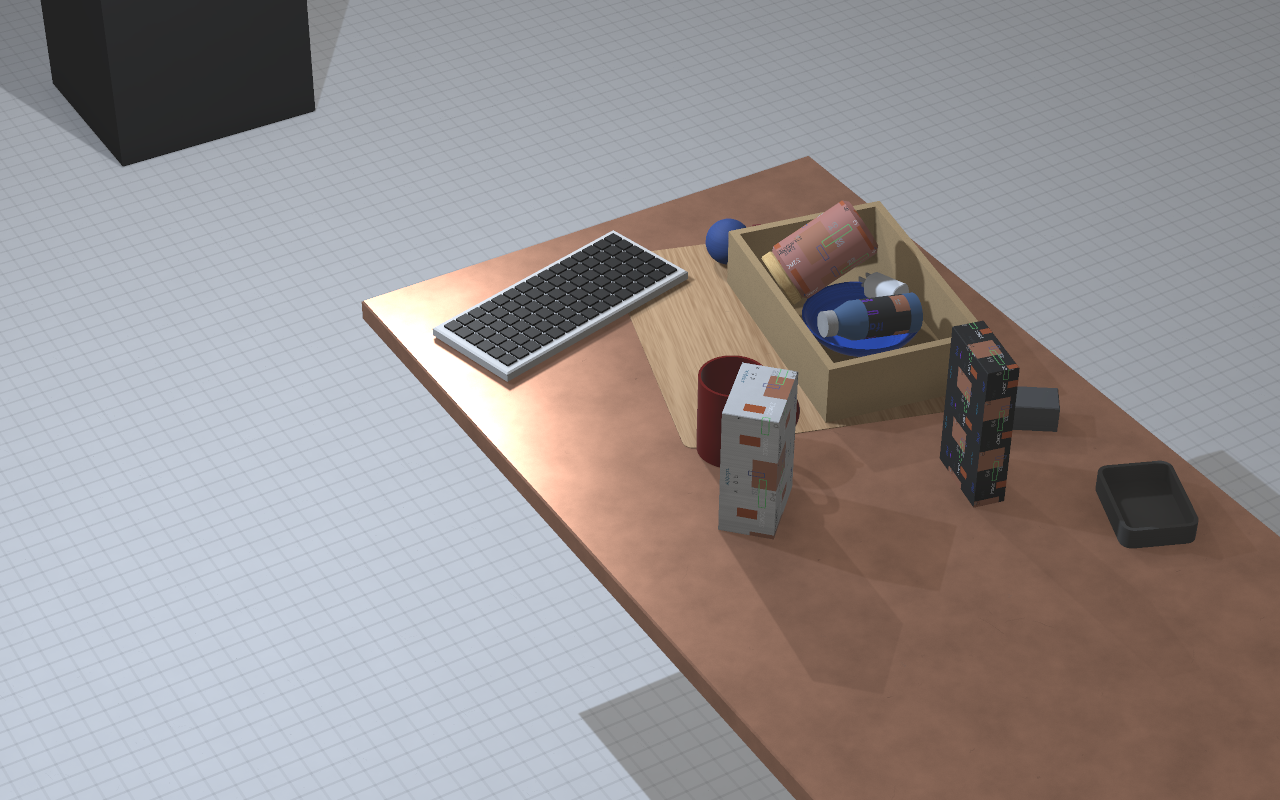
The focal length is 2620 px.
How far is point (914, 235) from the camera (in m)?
4.595
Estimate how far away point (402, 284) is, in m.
4.463
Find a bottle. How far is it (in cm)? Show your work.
Position in the image: (873, 317)
Endpoints: (818, 325), (922, 311)
Span in pixels = sqrt((922 - 818)^2 + (325 - 311)^2) = 105 px
Real span ≈ 12.6 cm
Distance = focal length * real span / span in pixels = 2620 * 12.6 / 105 = 314.4 cm
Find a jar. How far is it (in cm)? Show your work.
Position in the image: (820, 252)
Endpoints: (777, 281), (864, 223)
Span in pixels = sqrt((864 - 777)^2 + (281 - 223)^2) = 105 px
Real span ≈ 12.3 cm
Distance = focal length * real span / span in pixels = 2620 * 12.3 / 105 = 306.9 cm
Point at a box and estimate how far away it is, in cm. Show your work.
Position in the image: (757, 450)
Endpoints: (752, 535), (761, 366)
Span in pixels = sqrt((761 - 752)^2 + (535 - 366)^2) = 169 px
Real span ≈ 18.3 cm
Distance = focal length * real span / span in pixels = 2620 * 18.3 / 169 = 283.7 cm
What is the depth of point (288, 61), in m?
4.821
